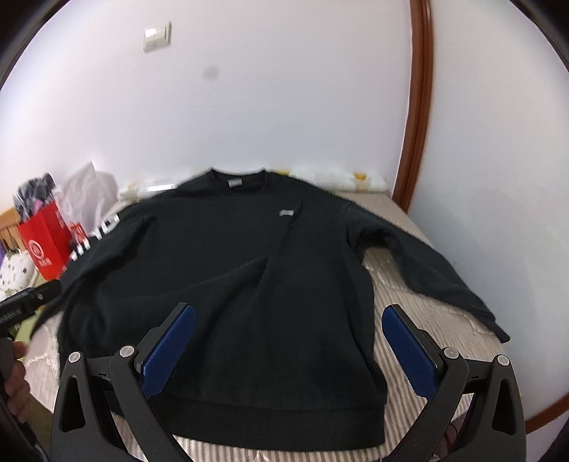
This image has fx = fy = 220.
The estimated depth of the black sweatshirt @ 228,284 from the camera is 29.0 cm.
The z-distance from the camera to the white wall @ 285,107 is 52.6 cm.
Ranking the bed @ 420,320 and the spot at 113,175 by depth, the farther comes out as the spot at 113,175.
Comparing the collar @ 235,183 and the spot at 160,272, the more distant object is the collar @ 235,183.
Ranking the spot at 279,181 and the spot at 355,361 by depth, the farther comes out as the spot at 279,181.
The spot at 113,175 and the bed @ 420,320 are 87.9 cm apart.
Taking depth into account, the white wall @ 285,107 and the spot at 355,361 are 60.1 cm apart.
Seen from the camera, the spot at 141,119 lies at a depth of 46.2 cm.
